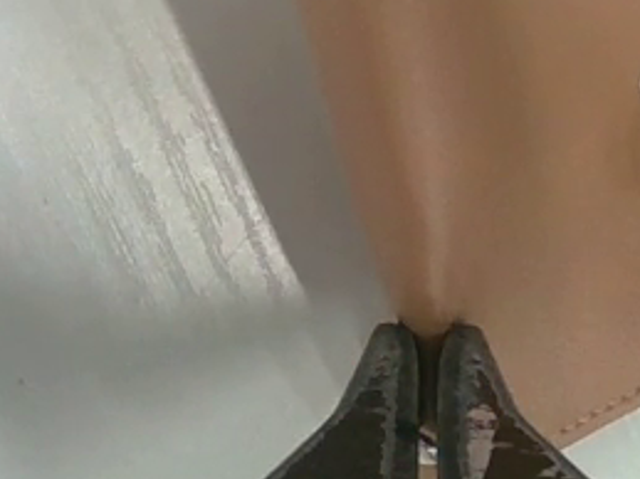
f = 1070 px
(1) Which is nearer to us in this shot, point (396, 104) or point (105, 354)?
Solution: Point (396, 104)
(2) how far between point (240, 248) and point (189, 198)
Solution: ~0.4 inches
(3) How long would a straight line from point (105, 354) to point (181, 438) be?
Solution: ~0.6 inches
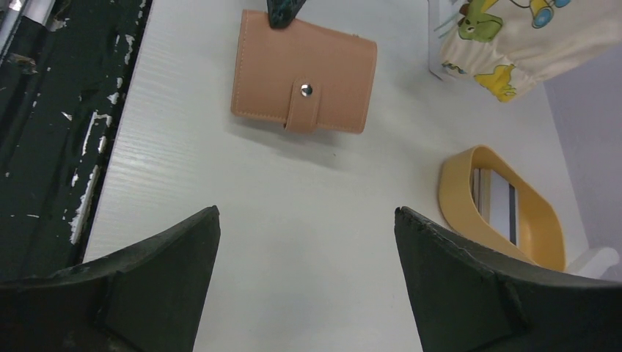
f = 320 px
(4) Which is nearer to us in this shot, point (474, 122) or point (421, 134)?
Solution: Point (421, 134)
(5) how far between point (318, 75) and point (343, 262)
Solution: ~6.0 inches
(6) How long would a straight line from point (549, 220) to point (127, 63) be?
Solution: ~19.6 inches
